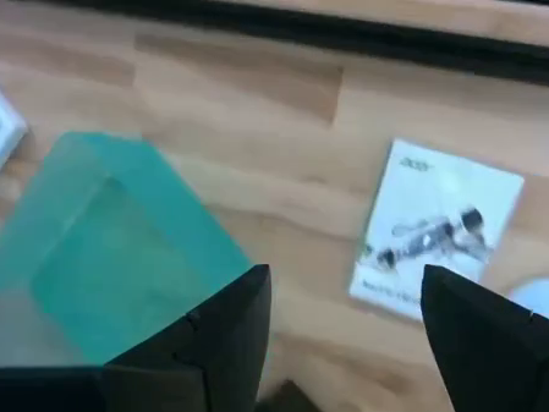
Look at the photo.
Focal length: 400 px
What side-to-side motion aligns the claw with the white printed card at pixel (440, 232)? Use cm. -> Right by 7.3cm
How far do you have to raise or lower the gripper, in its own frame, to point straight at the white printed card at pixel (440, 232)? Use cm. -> Down by 4.6cm
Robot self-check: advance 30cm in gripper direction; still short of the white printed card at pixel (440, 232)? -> No
